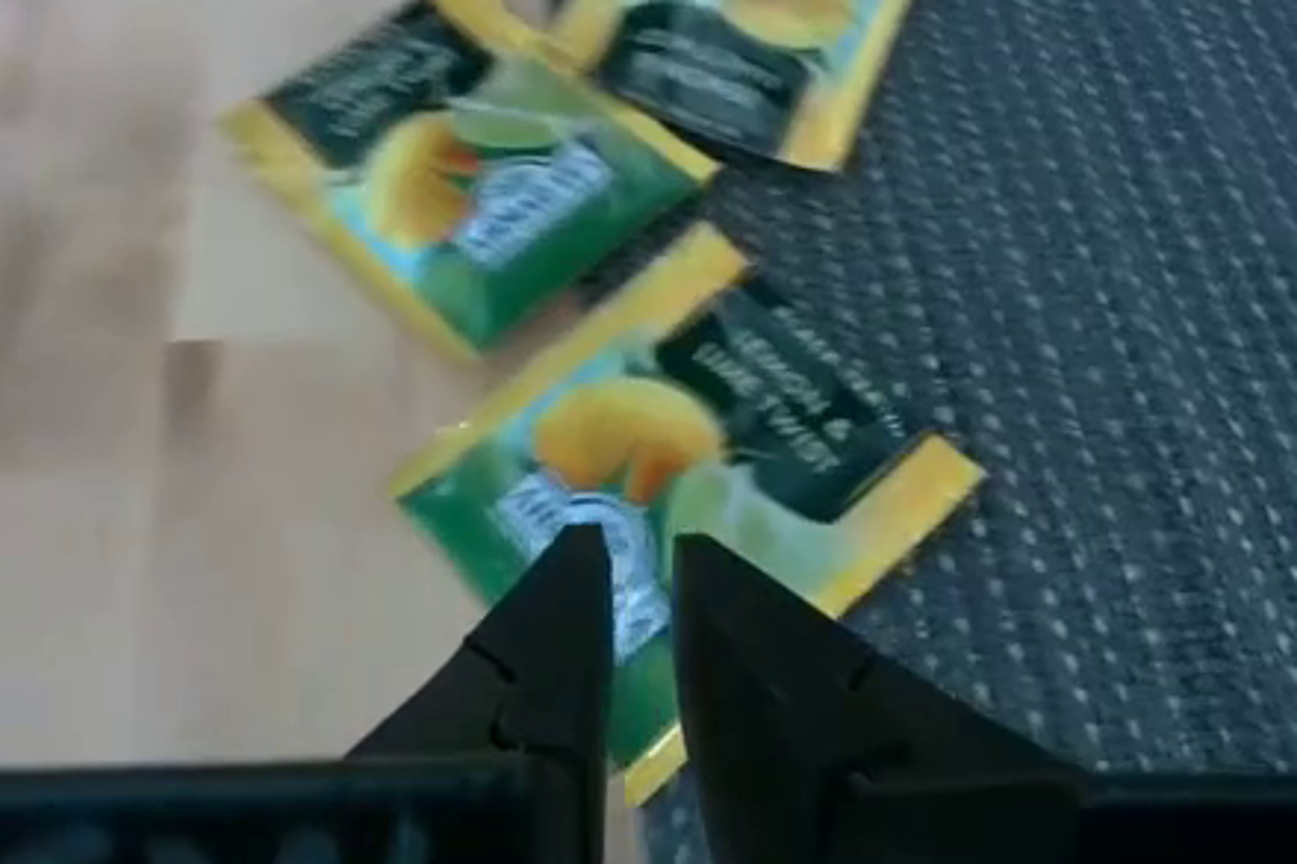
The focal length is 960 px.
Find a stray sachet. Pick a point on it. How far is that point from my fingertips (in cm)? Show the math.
Where the fingertips would meet: pixel (651, 571), depth ~ 11.0 cm
Stray sachet: pixel (467, 169), depth ~ 18.4 cm
Forward = object depth - fingertip depth = 18.4 - 11.0 = 7.4 cm
Right of the fingertips ~ -2.8 cm
Down from the fingertips ~ -6.4 cm
Total distance = sqrt(forward**2 + right**2 + down**2) = sqrt(7.4**2 + (-2.8)**2 + (-6.4)**2) = 10.2 cm
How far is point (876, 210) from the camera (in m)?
0.186
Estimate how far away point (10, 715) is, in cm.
14.5
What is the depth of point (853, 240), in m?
0.182
